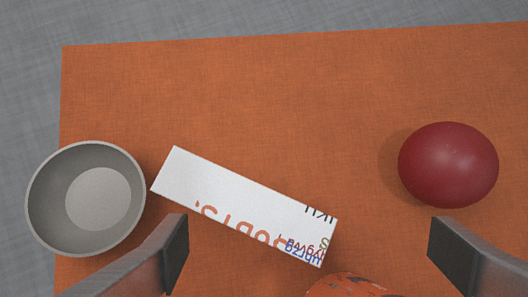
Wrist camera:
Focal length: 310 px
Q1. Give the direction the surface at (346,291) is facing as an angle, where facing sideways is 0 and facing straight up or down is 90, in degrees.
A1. about 0 deg

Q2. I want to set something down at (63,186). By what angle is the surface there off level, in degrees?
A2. about 38 deg

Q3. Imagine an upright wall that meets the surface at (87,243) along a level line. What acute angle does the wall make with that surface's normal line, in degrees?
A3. about 48 deg

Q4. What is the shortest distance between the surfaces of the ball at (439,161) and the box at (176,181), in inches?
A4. about 2.7 inches

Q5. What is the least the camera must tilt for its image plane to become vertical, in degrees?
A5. about 76 deg

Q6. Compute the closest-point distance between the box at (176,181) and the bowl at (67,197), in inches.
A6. about 0.5 inches

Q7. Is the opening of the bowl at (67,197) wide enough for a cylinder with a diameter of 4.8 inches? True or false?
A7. false

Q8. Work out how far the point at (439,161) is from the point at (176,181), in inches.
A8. about 6.9 inches

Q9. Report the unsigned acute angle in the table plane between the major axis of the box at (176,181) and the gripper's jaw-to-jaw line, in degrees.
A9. about 23 deg

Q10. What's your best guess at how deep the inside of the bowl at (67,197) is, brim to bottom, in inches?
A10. about 0.8 inches

